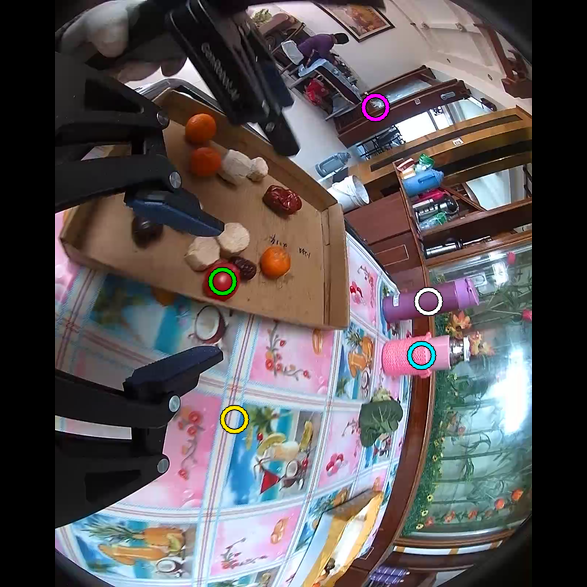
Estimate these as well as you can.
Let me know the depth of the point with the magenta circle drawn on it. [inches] about 97.7 inches
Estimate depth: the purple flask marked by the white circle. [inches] about 15.4 inches
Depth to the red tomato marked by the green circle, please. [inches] about 6.8 inches
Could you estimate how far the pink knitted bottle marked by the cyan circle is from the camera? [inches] about 13.8 inches
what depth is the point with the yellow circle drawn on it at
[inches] about 7.0 inches
